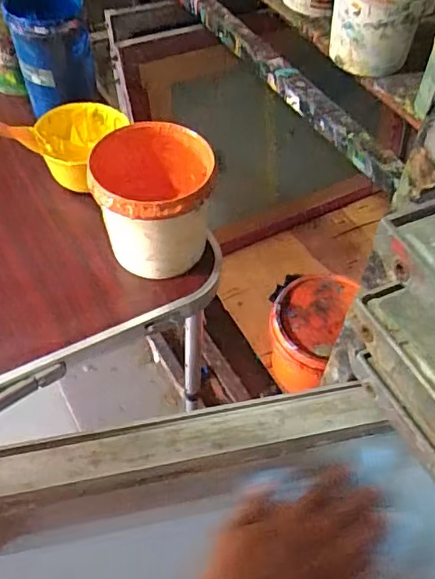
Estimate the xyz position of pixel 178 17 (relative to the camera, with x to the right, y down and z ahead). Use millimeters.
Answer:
(-69, -492, 995)

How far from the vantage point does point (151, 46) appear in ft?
3.281

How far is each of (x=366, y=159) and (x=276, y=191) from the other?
2.409 ft

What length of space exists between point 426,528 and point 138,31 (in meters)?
0.992

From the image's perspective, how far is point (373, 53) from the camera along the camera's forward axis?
0.693 metres

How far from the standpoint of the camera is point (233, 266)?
131.7cm

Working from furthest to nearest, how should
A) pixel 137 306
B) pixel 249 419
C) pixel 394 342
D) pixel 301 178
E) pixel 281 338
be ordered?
pixel 301 178 → pixel 281 338 → pixel 137 306 → pixel 249 419 → pixel 394 342

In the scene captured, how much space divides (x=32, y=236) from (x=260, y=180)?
2.647ft

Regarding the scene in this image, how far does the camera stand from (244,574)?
1.207 ft

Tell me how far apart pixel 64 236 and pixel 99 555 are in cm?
35.7

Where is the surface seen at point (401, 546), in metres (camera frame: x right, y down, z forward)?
(0.140, 0.196, 0.404)

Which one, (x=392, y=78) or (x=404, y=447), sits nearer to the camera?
(x=404, y=447)

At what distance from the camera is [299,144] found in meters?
1.263

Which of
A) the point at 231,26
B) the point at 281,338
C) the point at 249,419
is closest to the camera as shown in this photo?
the point at 249,419

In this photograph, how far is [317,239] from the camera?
1420 mm

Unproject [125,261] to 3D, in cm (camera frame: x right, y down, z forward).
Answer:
(-10.1, -3.0, 61.0)

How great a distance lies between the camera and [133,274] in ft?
2.044

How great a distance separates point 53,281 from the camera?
0.609 m

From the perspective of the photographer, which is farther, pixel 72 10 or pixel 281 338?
pixel 281 338

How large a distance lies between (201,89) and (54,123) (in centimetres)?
47.3

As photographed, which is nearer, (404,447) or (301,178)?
(404,447)

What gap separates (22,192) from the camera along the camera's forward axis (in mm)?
675

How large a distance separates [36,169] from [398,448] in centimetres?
52.5
